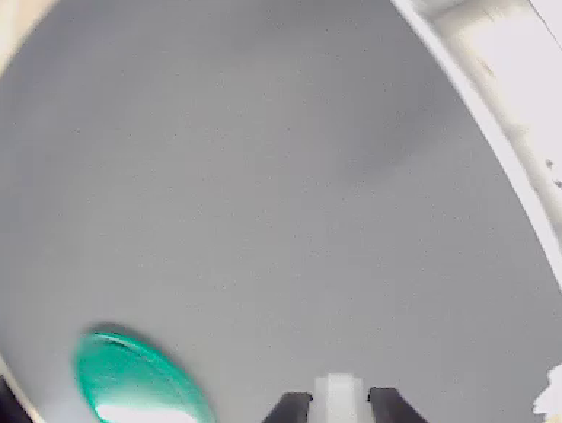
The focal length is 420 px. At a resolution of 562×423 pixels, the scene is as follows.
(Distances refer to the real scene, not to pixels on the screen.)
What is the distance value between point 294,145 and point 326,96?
0.02 metres

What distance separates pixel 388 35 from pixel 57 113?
0.17 m

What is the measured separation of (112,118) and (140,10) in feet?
0.18

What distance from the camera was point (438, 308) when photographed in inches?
6.62

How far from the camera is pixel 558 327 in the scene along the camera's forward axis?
16.9 centimetres

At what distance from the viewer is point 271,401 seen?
6.70 inches

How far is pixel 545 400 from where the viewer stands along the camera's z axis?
0.17 meters

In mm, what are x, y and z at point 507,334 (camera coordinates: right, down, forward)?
(108, 64, 169)

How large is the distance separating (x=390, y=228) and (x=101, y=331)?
0.493ft

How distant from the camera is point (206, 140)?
0.539 feet

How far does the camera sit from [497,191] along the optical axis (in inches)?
6.53

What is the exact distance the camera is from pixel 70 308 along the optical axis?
0.17 metres

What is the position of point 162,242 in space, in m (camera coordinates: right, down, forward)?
(-0.052, 0.014, 0.166)

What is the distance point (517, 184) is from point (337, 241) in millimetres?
88

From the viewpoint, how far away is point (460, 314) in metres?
0.17

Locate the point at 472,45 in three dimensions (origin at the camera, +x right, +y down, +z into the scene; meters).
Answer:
(0.093, -0.083, 0.175)

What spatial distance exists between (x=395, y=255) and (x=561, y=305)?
10.5 cm

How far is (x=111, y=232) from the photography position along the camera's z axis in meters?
0.17
